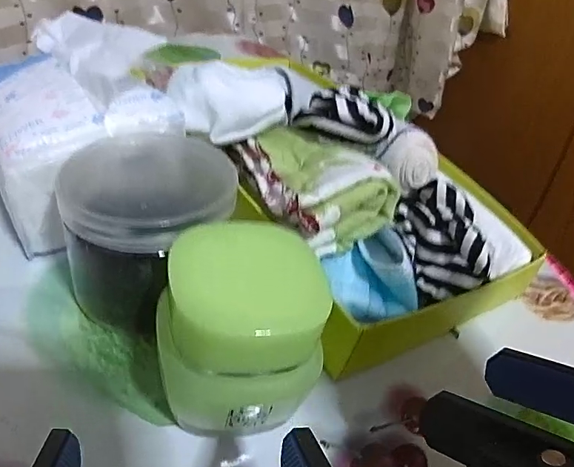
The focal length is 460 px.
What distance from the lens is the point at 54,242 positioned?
0.641 feet

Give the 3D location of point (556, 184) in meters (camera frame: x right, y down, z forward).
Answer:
(0.583, -0.130, 0.856)

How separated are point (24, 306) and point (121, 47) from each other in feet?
0.421

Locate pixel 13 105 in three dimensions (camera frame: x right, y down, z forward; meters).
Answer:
(-0.125, -0.068, 0.186)

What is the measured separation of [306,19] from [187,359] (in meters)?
0.813

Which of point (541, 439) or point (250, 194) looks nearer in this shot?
point (541, 439)

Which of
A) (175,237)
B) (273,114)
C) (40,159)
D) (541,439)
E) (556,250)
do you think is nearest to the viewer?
(541,439)

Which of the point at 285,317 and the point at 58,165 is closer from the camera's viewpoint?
the point at 285,317

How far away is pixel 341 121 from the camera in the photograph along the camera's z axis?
0.213 m

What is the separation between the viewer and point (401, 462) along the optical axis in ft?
0.514

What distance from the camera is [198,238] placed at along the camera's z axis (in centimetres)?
13.7

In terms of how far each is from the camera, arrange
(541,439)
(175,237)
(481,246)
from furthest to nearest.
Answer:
1. (481,246)
2. (175,237)
3. (541,439)

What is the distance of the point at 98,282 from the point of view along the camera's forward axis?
0.517ft

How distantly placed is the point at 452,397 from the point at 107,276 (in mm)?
123

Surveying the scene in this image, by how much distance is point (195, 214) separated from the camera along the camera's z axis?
0.487 feet

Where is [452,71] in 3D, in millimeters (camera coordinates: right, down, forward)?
(382, -369, 941)

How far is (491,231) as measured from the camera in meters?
0.240

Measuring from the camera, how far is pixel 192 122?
0.224 metres

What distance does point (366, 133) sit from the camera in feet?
0.681

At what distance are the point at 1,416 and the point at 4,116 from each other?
13.8 cm

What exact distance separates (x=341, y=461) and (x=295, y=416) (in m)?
0.025

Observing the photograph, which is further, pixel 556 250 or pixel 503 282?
pixel 556 250

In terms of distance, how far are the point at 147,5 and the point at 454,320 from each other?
0.639m
